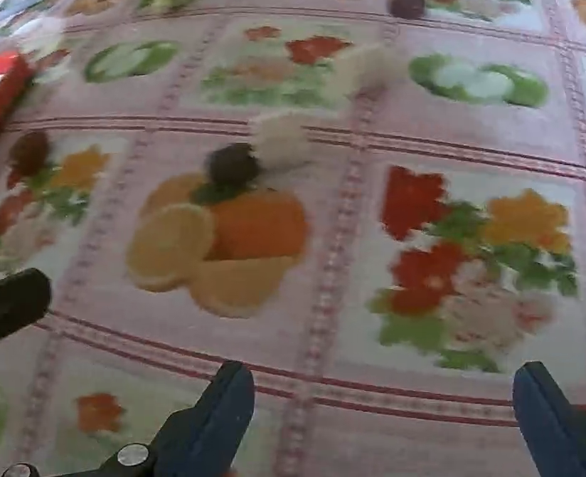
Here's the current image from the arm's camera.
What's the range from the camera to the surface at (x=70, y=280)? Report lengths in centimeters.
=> 19.9
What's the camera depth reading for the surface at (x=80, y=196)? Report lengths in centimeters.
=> 22.6
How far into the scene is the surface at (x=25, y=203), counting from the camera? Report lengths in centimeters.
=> 23.2
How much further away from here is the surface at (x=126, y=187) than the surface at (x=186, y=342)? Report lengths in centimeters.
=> 4.8
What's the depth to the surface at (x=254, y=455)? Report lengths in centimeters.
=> 14.7
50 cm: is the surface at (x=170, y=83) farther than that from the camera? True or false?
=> False
